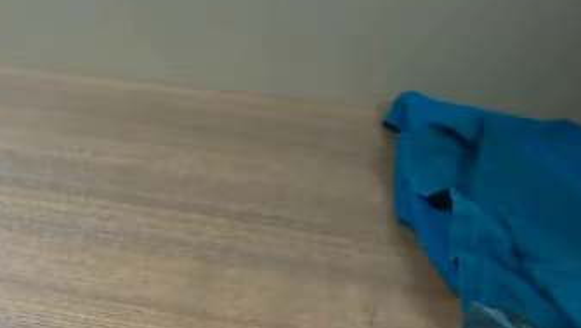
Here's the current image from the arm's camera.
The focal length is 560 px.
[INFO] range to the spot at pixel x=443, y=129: 0.494 m
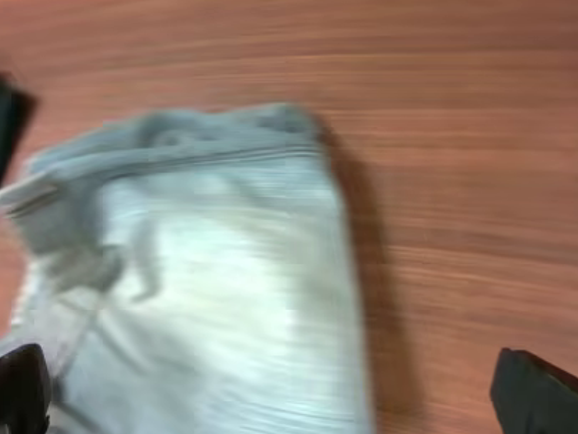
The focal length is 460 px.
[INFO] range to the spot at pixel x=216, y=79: 0.365 m
